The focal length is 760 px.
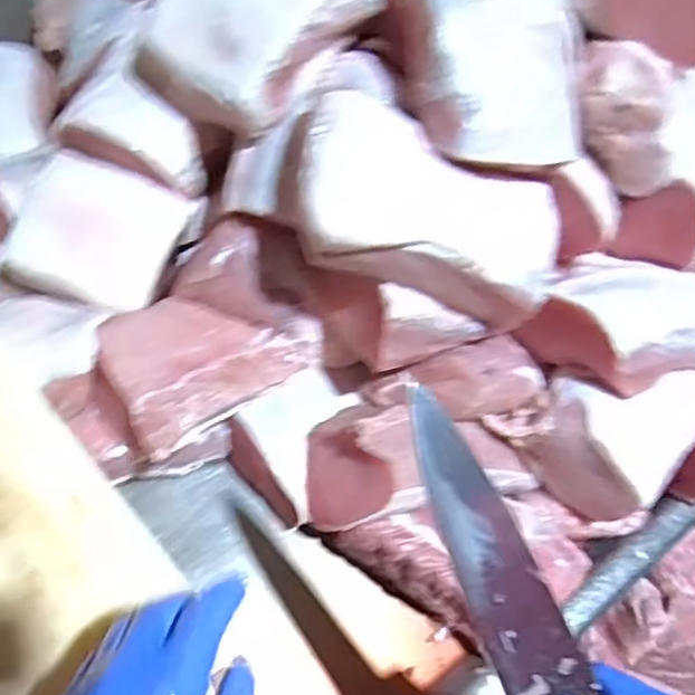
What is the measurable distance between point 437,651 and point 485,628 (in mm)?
213

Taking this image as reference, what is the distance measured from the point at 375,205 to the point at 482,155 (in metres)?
0.08

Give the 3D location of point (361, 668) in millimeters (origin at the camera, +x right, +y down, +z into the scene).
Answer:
(12, 259, 595)

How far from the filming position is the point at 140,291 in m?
0.62

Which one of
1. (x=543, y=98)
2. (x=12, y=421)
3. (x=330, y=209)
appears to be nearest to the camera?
(x=12, y=421)

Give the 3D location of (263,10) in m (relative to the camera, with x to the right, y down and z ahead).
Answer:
(-0.066, -0.247, 0.593)

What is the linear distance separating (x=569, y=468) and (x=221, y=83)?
39.7cm

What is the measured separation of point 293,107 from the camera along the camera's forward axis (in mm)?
595

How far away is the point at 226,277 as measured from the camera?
2.022ft

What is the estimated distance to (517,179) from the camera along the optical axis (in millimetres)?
599

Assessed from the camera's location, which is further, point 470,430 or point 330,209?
point 470,430

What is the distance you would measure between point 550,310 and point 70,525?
1.293ft

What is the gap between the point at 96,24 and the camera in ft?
2.44

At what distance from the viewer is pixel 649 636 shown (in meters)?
0.97

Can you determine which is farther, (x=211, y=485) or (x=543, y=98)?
(x=211, y=485)

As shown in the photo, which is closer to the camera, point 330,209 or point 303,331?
point 330,209

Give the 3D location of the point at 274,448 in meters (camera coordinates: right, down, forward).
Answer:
(-0.060, 0.083, 0.616)

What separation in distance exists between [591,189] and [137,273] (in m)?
0.36

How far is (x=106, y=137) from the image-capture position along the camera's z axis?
62.8cm

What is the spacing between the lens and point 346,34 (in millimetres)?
633

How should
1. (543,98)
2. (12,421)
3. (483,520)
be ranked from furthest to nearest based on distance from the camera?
(543,98) > (12,421) > (483,520)

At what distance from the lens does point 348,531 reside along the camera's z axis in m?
0.59

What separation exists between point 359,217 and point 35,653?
344 millimetres
